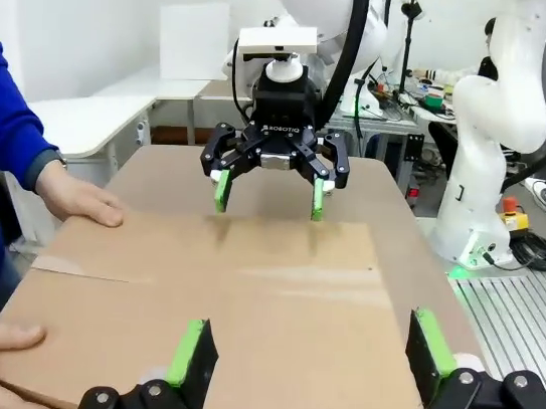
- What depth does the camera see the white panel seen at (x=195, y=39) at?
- 1.82m
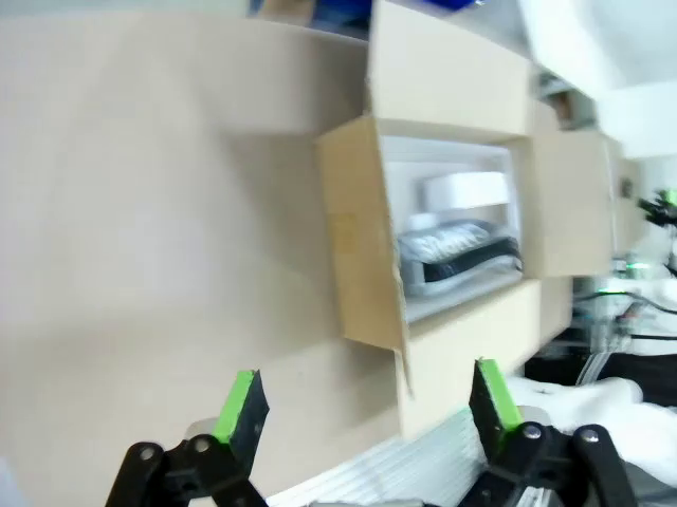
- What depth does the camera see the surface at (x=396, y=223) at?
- 0.52m
